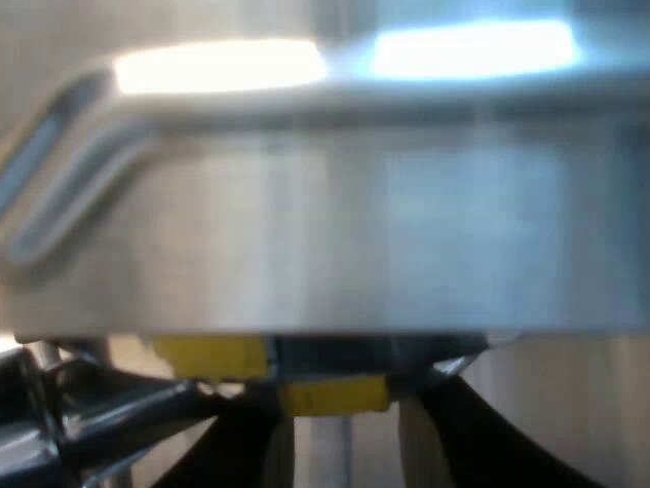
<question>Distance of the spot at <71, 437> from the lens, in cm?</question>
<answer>~18.6 cm</answer>
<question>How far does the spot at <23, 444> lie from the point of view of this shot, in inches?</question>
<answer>~7.1 in</answer>
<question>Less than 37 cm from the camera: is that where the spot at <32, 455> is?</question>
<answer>Yep</answer>
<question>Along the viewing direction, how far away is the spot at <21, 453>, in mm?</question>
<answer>~181 mm</answer>
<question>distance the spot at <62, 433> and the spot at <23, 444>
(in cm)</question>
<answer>~1.1 cm</answer>
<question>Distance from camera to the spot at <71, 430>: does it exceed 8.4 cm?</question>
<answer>Yep</answer>
